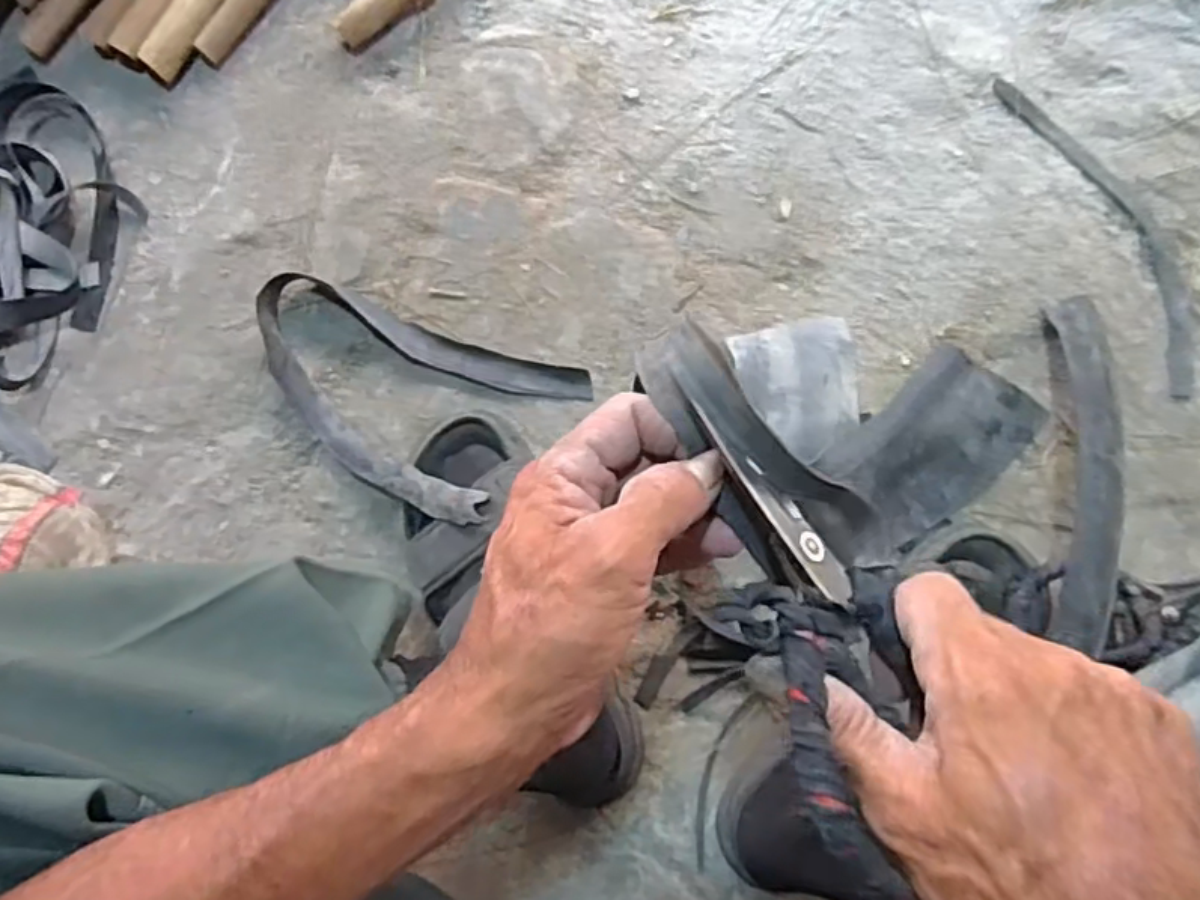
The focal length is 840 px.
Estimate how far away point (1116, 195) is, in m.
0.611
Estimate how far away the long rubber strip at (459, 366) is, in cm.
64.1
